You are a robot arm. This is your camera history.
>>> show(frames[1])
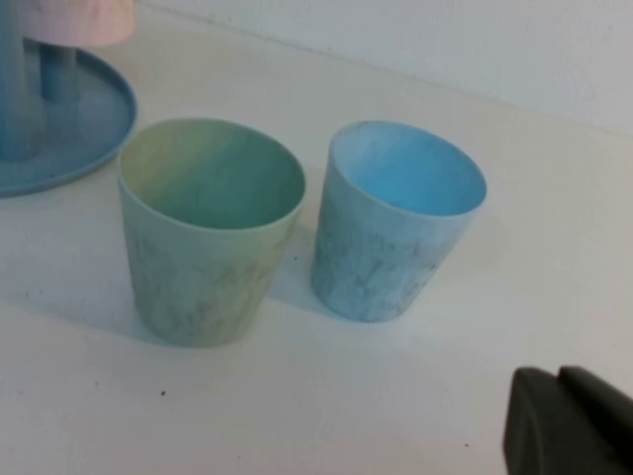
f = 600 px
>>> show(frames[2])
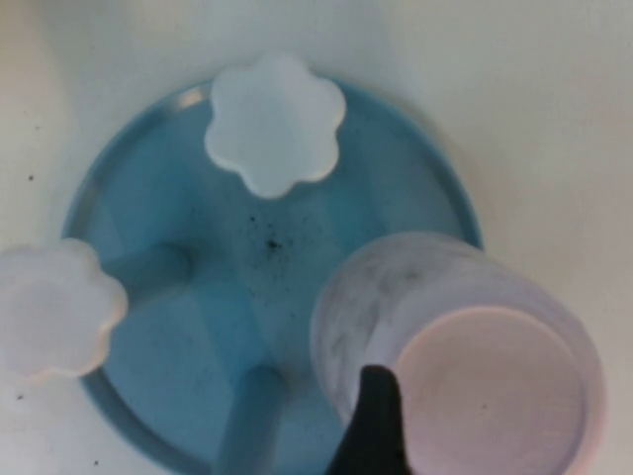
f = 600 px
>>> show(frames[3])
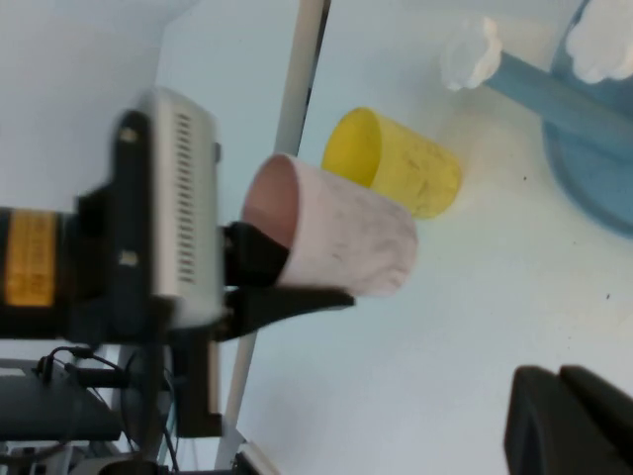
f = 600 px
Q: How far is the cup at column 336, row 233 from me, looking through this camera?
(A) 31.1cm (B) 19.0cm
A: A
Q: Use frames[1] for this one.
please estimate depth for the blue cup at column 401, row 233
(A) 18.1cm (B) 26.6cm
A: B
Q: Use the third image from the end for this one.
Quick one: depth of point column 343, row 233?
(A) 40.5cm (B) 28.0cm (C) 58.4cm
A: B
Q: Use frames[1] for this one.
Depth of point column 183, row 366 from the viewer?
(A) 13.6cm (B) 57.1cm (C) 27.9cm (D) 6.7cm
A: C
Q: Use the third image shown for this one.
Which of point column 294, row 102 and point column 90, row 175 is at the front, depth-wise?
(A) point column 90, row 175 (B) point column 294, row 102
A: B
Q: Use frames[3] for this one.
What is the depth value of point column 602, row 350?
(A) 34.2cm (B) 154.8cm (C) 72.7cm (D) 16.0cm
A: A
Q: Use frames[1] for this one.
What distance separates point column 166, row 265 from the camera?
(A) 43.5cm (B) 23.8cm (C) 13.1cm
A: B
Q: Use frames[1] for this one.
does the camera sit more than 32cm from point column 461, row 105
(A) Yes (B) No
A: A
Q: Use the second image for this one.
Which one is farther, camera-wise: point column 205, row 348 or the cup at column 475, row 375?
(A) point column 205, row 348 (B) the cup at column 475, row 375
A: A
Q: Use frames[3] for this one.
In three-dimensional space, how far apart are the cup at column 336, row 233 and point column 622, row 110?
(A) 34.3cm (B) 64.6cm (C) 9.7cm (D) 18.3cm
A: D
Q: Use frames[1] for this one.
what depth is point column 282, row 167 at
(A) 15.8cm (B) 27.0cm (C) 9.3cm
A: B
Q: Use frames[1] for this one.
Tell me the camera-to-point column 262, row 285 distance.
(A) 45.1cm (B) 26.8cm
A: B
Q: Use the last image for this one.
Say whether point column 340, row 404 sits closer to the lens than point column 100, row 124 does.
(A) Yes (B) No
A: A
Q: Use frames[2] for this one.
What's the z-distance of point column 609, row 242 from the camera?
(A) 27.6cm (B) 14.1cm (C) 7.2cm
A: A
